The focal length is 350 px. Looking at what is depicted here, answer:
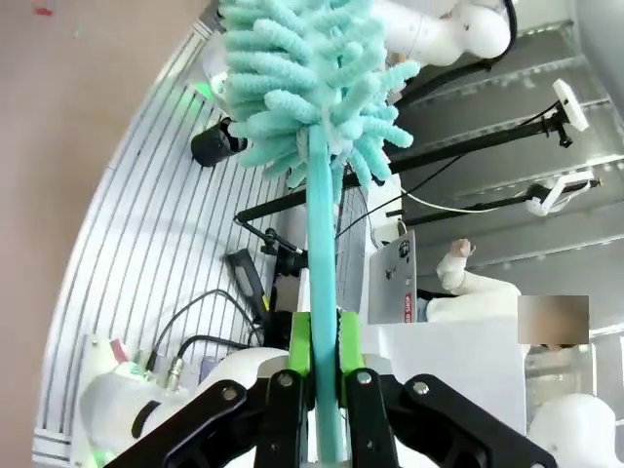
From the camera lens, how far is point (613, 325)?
161.4 centimetres

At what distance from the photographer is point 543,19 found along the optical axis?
2654mm

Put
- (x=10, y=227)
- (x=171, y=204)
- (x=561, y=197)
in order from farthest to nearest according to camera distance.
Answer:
1. (x=561, y=197)
2. (x=171, y=204)
3. (x=10, y=227)

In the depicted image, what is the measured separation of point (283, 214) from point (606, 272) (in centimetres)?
218.3

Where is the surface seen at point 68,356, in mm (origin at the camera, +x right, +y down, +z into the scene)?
(-388, 187, 447)

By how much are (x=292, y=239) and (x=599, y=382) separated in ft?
7.104

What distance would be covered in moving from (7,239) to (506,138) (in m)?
0.633

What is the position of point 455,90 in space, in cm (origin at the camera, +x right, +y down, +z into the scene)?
(140.6, -146.4, 308.0)

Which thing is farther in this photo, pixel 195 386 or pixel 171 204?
pixel 171 204

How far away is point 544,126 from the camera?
0.376m

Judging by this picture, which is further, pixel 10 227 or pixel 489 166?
pixel 489 166

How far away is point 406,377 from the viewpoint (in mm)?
568

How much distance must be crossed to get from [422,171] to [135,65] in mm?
2848

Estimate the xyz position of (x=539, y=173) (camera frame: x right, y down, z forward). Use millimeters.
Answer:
(1737, -505, 2295)

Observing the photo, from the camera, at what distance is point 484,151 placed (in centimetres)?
266.7

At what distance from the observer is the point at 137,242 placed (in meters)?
0.601

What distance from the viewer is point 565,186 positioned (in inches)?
38.96

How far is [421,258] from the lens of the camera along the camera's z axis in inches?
104.60

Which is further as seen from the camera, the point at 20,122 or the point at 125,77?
the point at 125,77

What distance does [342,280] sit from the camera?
0.936 meters

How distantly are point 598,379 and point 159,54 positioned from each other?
260.8 centimetres

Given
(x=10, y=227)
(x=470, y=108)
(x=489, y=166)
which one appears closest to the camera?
(x=10, y=227)

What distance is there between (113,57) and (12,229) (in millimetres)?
313
